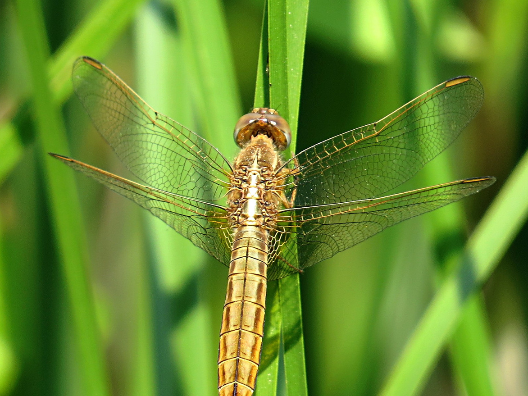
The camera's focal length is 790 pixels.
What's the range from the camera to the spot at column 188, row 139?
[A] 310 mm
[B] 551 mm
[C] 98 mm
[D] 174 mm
[C]
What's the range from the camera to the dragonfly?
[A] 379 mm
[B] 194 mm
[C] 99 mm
[C]
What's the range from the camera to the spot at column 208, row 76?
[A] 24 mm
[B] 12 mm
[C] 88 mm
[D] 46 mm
[C]
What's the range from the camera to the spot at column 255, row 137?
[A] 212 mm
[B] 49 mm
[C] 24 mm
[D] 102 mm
[D]
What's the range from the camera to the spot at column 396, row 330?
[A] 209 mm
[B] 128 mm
[B]
